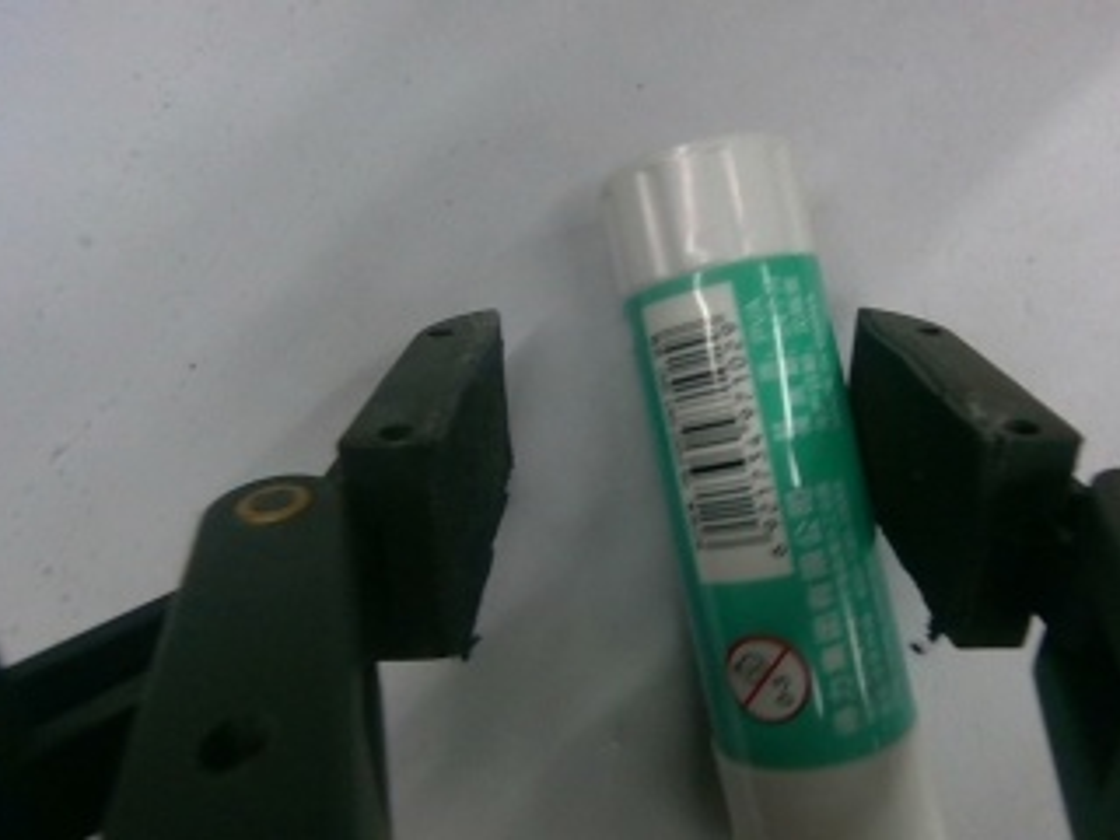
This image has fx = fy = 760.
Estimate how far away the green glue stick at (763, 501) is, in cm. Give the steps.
Actual size ~ 2.2 cm
Opposite edges: (674, 521), (862, 480)
Size in the image = sqrt((862 - 674)**2 + (521 - 480)**2) = 192 px
Distance from the camera = focal length * actual size / size in the image = 760 * 2.2 / 192 = 8.7 cm
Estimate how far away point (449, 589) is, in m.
0.07
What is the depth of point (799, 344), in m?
0.09
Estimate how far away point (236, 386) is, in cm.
10.6
